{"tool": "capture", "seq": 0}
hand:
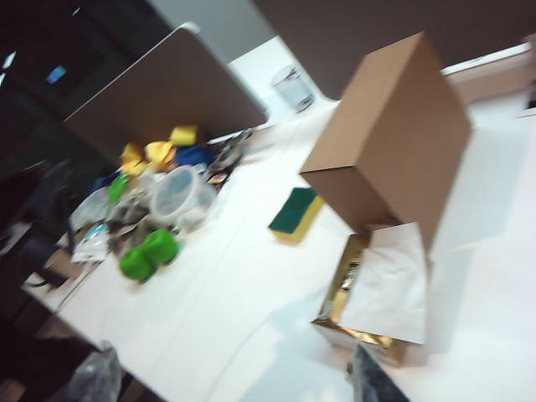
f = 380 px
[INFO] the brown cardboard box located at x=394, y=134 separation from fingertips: 395 millimetres
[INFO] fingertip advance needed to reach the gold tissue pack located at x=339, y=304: 253 millimetres
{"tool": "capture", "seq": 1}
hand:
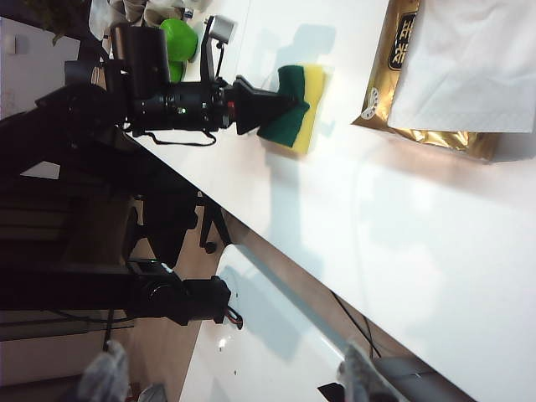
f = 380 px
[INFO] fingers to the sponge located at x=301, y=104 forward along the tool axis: 389 millimetres
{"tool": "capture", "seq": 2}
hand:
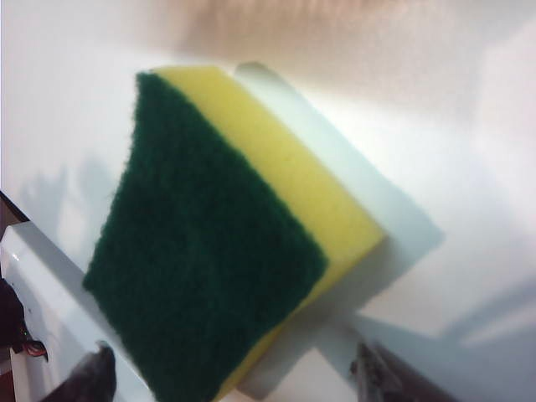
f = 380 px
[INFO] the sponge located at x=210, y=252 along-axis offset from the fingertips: 18 millimetres
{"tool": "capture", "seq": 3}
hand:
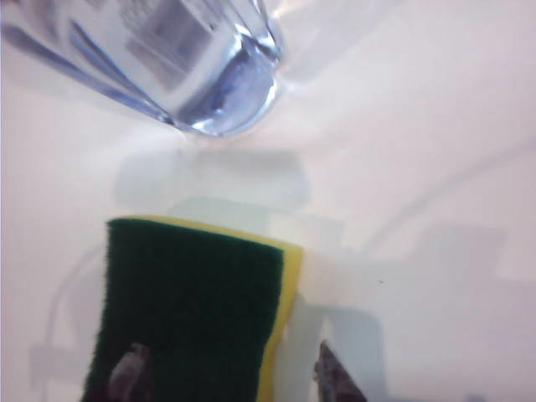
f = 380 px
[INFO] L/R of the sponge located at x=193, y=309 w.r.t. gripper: left
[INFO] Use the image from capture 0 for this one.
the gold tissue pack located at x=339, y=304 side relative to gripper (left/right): right
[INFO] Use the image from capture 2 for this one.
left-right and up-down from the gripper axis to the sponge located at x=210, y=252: left 8 millimetres and up 16 millimetres
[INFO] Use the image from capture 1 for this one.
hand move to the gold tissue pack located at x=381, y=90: right 86 millimetres, up 2 millimetres and forward 227 millimetres
